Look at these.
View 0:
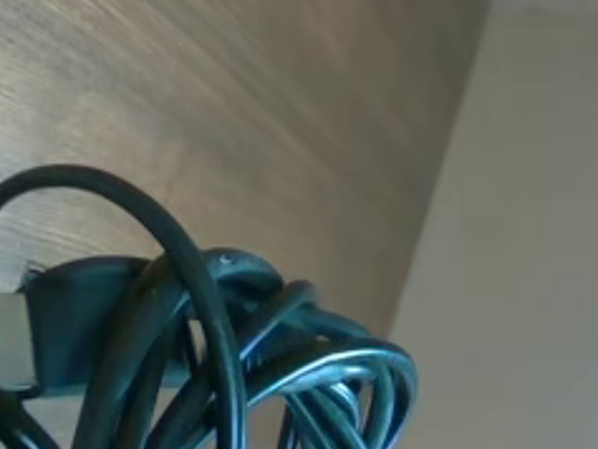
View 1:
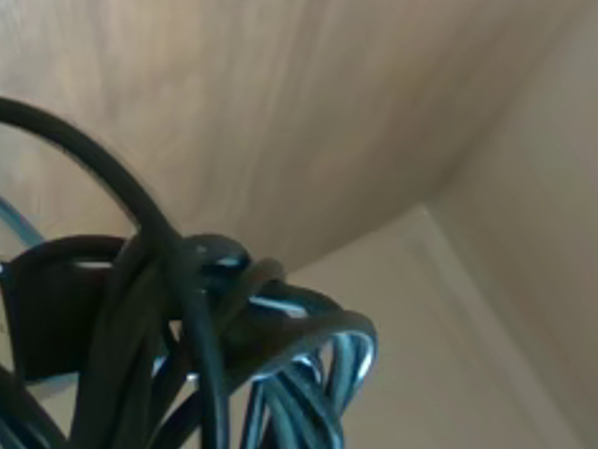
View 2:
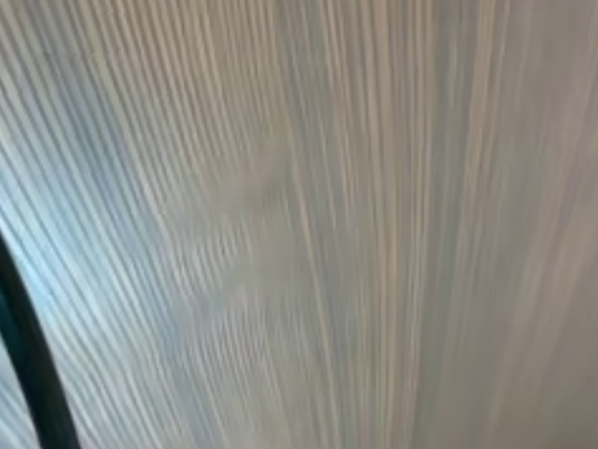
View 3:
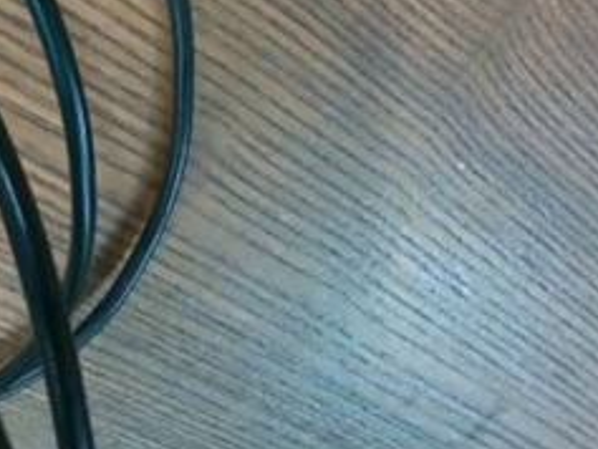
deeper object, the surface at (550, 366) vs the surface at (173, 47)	The surface at (550, 366).
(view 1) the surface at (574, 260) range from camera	80.7 centimetres.
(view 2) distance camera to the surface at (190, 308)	23.6 centimetres.
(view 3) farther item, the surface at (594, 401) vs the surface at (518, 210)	The surface at (594, 401).
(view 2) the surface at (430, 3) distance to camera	21.9 centimetres.
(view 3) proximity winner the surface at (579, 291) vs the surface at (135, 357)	The surface at (135, 357).
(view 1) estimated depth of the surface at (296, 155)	57.0 centimetres.
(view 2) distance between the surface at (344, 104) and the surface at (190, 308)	7.1 centimetres.
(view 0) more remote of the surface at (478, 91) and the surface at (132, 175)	The surface at (478, 91).
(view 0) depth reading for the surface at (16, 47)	30.2 centimetres.
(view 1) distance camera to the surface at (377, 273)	95.2 centimetres.
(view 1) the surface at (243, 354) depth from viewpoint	12.4 centimetres.
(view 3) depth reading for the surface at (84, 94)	13.1 centimetres.
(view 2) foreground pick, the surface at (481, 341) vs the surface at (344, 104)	The surface at (344, 104).
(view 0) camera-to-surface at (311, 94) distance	55.1 centimetres.
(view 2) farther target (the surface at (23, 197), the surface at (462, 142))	The surface at (462, 142).
